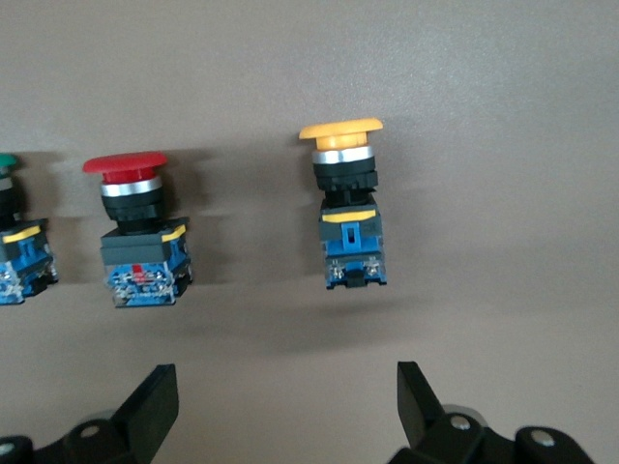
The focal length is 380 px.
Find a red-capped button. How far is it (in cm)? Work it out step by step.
Position in the image: (126, 168)
Edges: (84, 172), (162, 165)
Size in pixels = √((162 − 84)² + (172 − 165)²) = 78 px
True size ≈ 3.9 cm
Depth = focal length × true size / size in pixels = 380 × 3.9 / 78 = 19.0 cm
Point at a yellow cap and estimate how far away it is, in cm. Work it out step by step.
Position in the image: (346, 134)
Edges: (339, 122), (343, 149)
Size in pixels = √((343 − 339)² + (149 − 122)²) = 27 px
True size ≈ 1.2 cm
Depth = focal length × true size / size in pixels = 380 × 1.2 / 27 = 16.9 cm
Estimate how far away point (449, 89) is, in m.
0.185
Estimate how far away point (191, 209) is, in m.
0.209
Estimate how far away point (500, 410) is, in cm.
23.3
